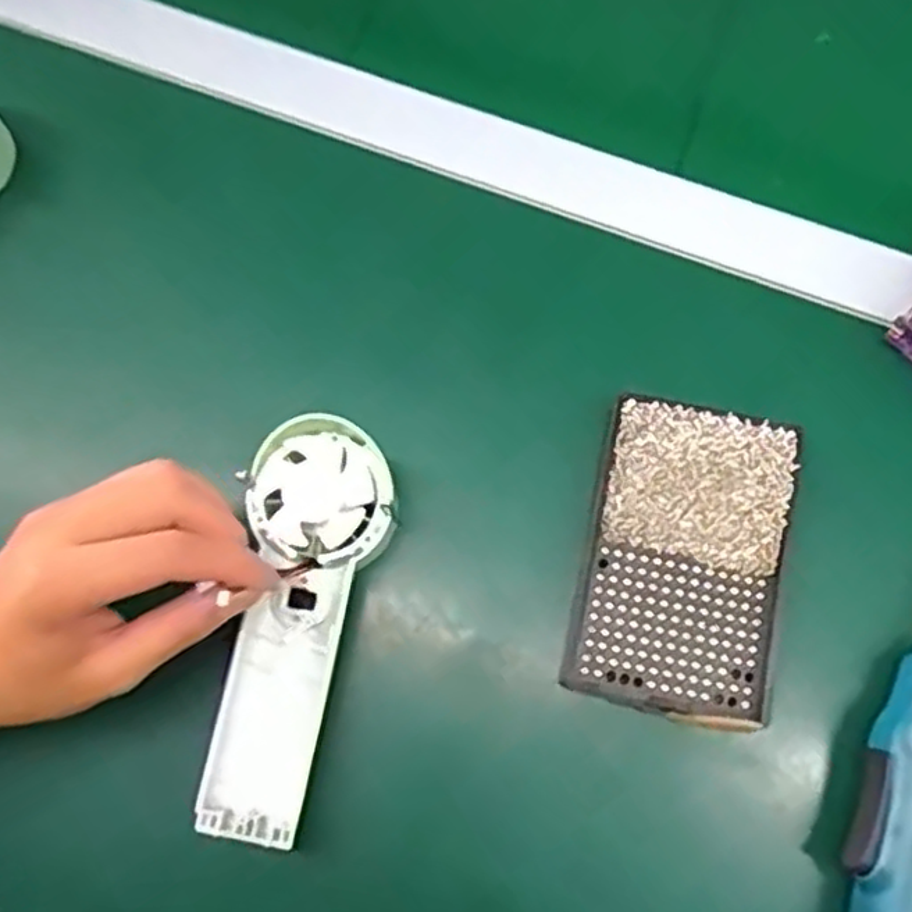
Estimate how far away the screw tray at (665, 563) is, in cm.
39.6
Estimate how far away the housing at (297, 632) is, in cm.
37.7
